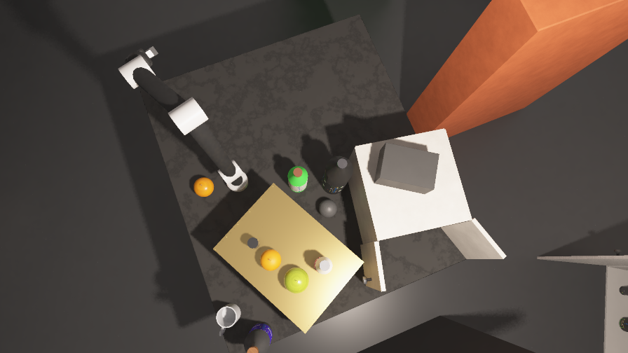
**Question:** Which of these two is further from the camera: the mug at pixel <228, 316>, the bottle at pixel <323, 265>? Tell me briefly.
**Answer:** The mug sits farther back.

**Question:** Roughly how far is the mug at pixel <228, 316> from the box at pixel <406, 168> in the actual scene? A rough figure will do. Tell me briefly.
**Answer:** Roughly 3 ft in a straight line.

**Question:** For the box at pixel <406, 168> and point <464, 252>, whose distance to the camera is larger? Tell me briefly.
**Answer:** Farther: point <464, 252>

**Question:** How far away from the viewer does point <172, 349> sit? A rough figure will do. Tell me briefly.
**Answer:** Looks like 7 ft.

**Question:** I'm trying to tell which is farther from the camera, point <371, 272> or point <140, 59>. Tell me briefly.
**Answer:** Farther: point <371, 272>

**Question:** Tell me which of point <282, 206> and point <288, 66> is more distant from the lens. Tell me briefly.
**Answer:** Point <288, 66>, it's more distant.

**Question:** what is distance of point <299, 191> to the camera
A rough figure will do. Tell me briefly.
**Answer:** 5 ft from the camera.

